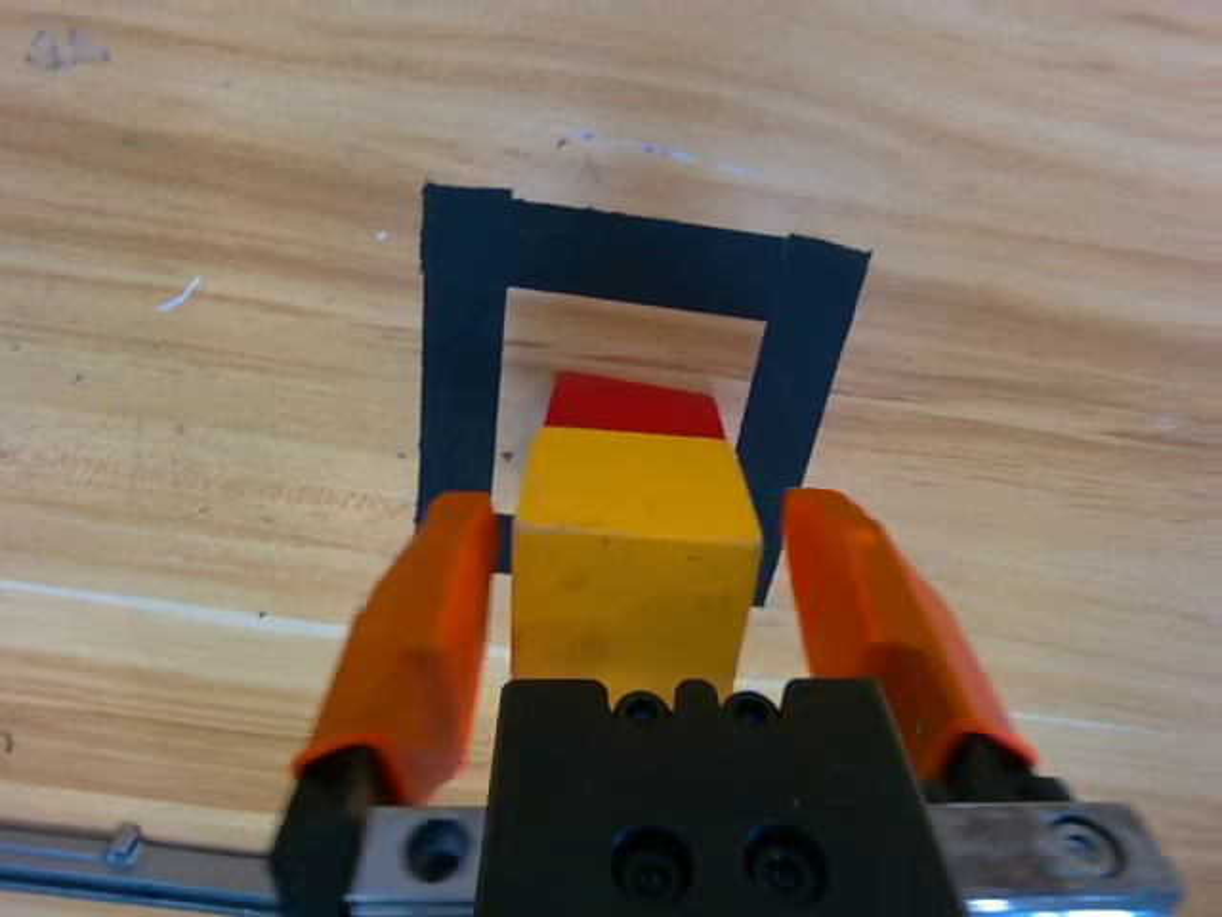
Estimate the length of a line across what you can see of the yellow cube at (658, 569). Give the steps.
True size: about 3.8 cm
Edges: (514, 559), (755, 577)
Apparent size = sqrt((755 - 514)^2 + (577 - 559)^2) = 242 px
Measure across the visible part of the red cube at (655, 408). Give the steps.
True size: about 4.1 cm
Edges: (551, 397), (718, 415)
Apparent size = sqrt((718 - 551)^2 + (415 - 397)^2) = 168 px
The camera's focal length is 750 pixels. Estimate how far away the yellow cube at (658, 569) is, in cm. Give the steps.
Distance from the camera = focal length * true size / apparent size = 750 * 3.8 / 242 = 11.8 cm
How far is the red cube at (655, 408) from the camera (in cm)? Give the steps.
Distance from the camera = focal length * true size / apparent size = 750 * 4.1 / 168 = 18.3 cm
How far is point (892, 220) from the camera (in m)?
0.17
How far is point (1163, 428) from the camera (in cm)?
18.9
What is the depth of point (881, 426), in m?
0.19
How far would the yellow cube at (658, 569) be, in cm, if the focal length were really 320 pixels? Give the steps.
Distance from the camera = focal length * true size / apparent size = 320 * 3.8 / 242 = 5.0 cm
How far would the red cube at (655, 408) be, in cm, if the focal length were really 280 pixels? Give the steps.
Distance from the camera = focal length * true size / apparent size = 280 * 4.1 / 168 = 6.8 cm
